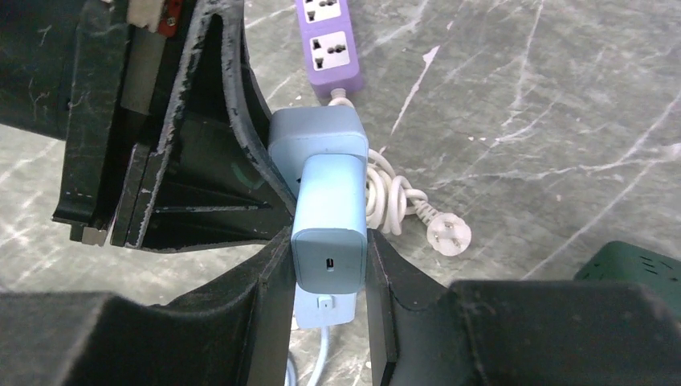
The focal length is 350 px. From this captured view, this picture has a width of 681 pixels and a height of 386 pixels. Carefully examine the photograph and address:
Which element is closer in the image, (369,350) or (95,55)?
(95,55)

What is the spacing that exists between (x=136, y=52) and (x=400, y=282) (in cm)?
9.9

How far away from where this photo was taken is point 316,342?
0.320 metres

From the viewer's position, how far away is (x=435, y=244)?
0.936 ft

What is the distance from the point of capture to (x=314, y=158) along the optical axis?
0.149 m

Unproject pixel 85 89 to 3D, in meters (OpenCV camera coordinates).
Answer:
(-0.070, -0.027, 0.093)

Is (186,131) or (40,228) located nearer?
(186,131)

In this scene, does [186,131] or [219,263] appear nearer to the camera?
[186,131]

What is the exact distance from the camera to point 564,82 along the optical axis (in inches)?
12.79

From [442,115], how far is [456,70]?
4.8 centimetres

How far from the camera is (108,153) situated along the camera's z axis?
0.108m

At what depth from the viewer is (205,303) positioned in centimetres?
6.9

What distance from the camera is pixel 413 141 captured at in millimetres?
334

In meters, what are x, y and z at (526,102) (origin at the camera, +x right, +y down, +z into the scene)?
(0.169, -0.084, 0.327)

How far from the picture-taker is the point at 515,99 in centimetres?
32.8

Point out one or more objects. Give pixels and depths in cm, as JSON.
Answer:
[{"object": "purple power strip", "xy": [330, 44], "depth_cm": 32.5}, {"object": "socket", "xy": [317, 148], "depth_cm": 14.9}, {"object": "plug", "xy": [330, 233], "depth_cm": 12.0}]

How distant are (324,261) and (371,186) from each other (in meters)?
0.172

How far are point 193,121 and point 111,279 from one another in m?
0.326
